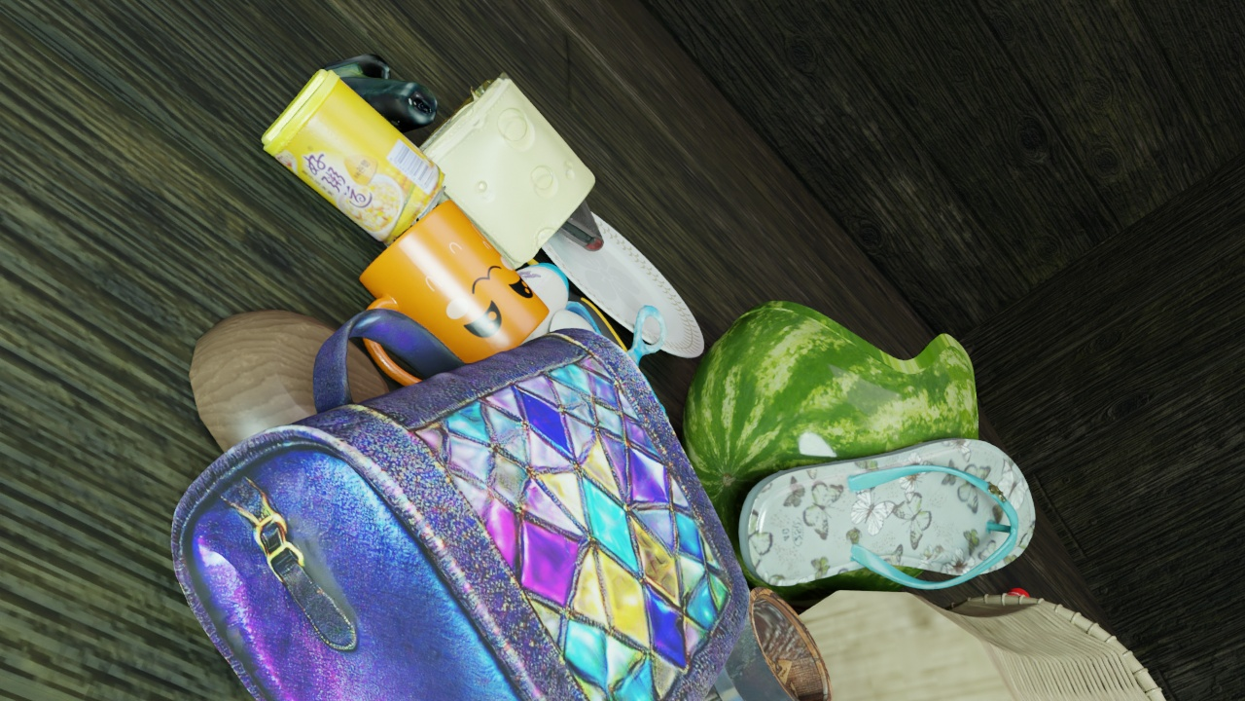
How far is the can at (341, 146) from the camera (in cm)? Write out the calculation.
Edges: (292, 100), (425, 214)
True size ≈ 11.6 cm
Size in the image = √((425 - 292)² + (214 - 100)²) = 175 px
Focal length ≈ 890 px
Depth = focal length × true size / size in the image = 890 × 11.6 / 175 = 59.0 cm
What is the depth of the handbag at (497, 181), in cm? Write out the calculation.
Edges: (455, 113), (562, 226)
True size ≈ 12.3 cm
Size in the image = √((562 - 455)² + (226 - 113)²) = 156 px
Depth = focal length × true size / size in the image = 890 × 12.3 / 156 = 70.2 cm
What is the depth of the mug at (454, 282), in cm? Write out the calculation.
Edges: (376, 363), (500, 254)
True size ≈ 10.4 cm
Size in the image = √((500 - 376)² + (363 - 254)²) = 165 px
Depth = focal length × true size / size in the image = 890 × 10.4 / 165 = 56.1 cm
